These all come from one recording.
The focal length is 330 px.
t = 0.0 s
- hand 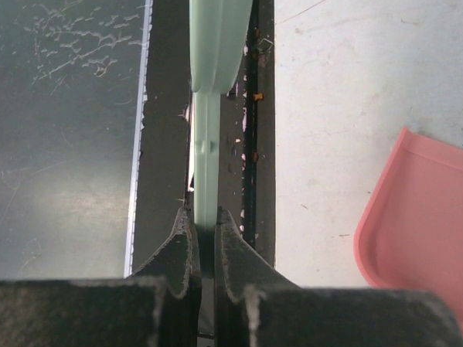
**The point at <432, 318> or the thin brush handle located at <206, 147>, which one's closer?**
Should be the point at <432, 318>.

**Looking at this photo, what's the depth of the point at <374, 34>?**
Somewhere near 11.8 inches.

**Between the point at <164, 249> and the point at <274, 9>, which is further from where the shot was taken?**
The point at <274, 9> sits farther back.

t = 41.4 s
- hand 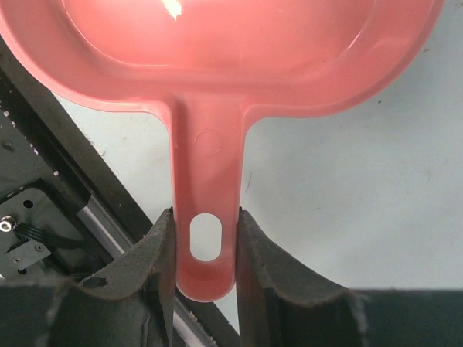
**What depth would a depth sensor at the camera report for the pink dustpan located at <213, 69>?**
I'd say 5.2 inches.

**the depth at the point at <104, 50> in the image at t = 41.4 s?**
The camera is 4.9 inches from the point at <104, 50> in the image at t = 41.4 s.

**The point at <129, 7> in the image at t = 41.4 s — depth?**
About 4.9 inches.

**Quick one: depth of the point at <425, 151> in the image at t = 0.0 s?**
10.5 inches.

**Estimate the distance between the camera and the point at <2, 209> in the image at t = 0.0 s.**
The depth is 16.5 inches.

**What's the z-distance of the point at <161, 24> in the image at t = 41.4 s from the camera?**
Somewhere near 4.9 inches.

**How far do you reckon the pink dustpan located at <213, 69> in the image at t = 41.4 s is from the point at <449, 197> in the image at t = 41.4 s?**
Estimated: 10.0 inches.

